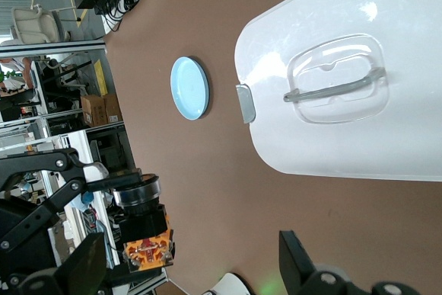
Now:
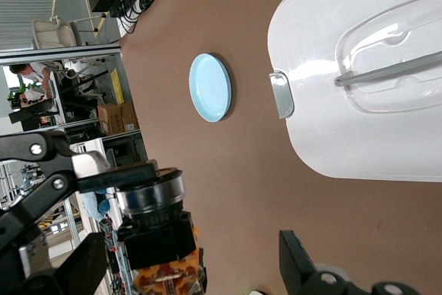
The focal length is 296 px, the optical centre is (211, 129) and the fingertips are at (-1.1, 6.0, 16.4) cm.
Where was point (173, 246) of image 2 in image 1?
[152, 227]
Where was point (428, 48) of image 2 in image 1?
[349, 76]
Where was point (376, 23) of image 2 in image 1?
[315, 53]
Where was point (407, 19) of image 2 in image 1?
[335, 52]
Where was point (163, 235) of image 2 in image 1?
[145, 220]
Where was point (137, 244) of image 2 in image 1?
[127, 226]
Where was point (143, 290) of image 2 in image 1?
[131, 257]
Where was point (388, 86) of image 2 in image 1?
[323, 102]
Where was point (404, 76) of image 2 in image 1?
[333, 96]
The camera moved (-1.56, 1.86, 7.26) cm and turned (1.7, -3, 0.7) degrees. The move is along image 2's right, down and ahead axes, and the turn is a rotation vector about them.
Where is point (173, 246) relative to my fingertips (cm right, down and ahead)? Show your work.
Match in image 1: (152, 227)
Lens distortion: small
Corrected for the turn = (152, 227) rotated by (-1.7, 3, -0.7) degrees = (169, 237)
Disparity in y = 237 - 246 = -9 px, too small to triangulate
Depth: about 14.8 cm
Right of the camera = (x - centre x) * depth / focal length = (173 - 211) * 14.8 / 296 = -1.9 cm
Down from the camera = (y - centre y) * depth / focal length = (246 - 129) * 14.8 / 296 = 5.9 cm
Offset = (right, down, depth) - fingertips = (-1.9, 5.9, 14.8) - (-1.1, 6.0, 16.4) = (-0.8, -0.1, -1.6) cm
Would the fingertips close on that exact spot? yes
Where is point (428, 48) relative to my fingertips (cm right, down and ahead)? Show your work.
Match in image 1: (349, 76)
Lens distortion: small
Corrected for the turn = (349, 76) rotated by (-1.7, 3, -0.7) degrees = (367, 82)
Disparity in x = 367 - 428 = -61 px
Pixels from centre = 367 - 211 = 156 px
Depth = (focal length * move right - pixels from centre * move ahead) / disparity = (296 * (-1.56) - 156 * 7.26) / (-61) = (-461.76 - 1132.56) / (-61) = -1594.32 / (-61) = 26.1 cm
Right of the camera: about 19.4 cm
Down from the camera: about -7.2 cm
Offset = (right, down, depth) - fingertips = (19.4, -7.2, 26.1) - (-1.1, 6.0, 16.4) = (20.5, -13.2, 9.7) cm
Would the fingertips close on that exact spot? no
